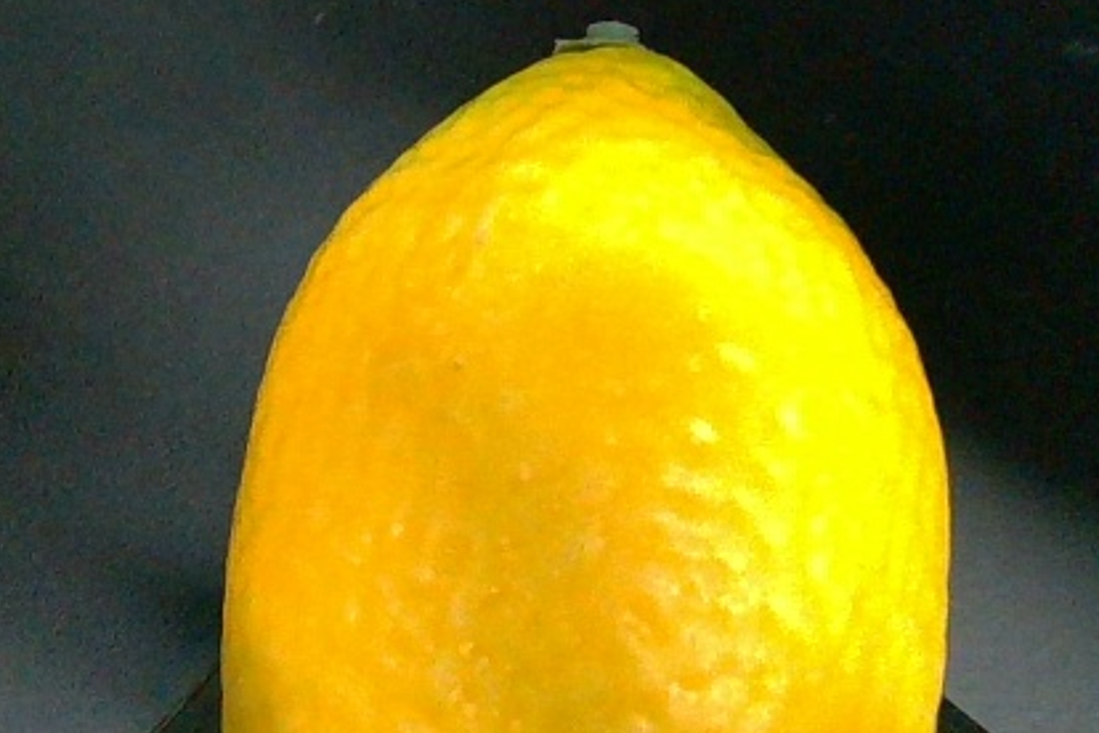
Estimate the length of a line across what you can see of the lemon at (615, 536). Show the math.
Physical size ≈ 5.0 cm
Endpoints: (232, 536), (949, 536)
Size in the image = 949 − 232 = 717 px
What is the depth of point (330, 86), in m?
0.149
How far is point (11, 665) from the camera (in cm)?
14.7
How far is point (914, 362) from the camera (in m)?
0.074
